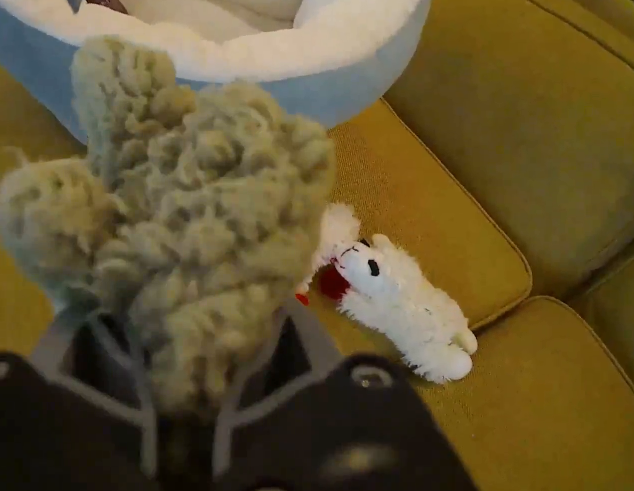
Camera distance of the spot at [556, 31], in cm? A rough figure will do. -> 66 cm
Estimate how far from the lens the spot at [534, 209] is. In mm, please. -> 673 mm
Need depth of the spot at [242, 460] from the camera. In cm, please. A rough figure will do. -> 7 cm
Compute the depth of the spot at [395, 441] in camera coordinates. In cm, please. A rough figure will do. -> 8 cm
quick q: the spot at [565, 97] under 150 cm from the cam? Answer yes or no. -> yes
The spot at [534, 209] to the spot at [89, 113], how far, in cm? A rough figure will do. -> 67 cm
